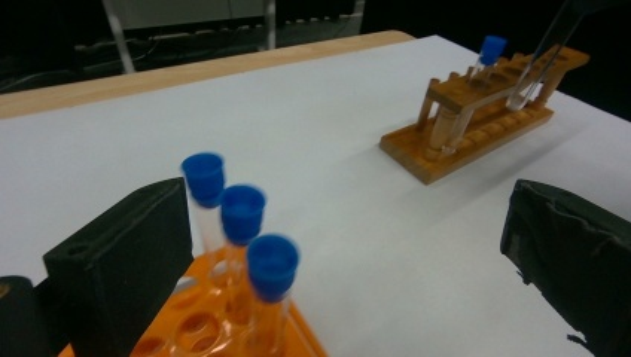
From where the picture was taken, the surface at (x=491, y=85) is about 0.280 metres away.
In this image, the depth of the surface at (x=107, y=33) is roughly 1.807 metres.
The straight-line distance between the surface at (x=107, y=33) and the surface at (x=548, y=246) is 2.284 metres.
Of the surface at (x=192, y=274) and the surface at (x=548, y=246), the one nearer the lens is the surface at (x=548, y=246).
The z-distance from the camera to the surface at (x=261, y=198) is 0.116 metres.
